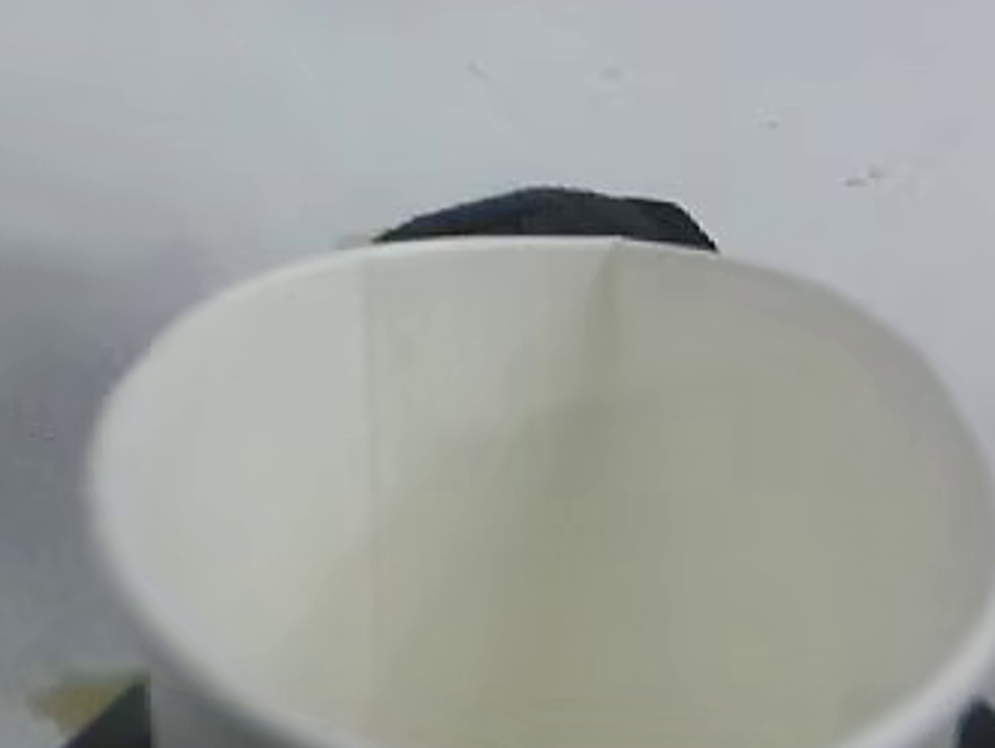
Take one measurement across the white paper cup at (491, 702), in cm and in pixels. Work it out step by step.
True size ≈ 5.6 cm
Edges: (155, 702), (966, 702)
Size in pixels = 966 - 155 = 811 px
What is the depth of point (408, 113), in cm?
41.6
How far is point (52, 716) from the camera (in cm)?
30.2
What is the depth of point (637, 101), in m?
0.441
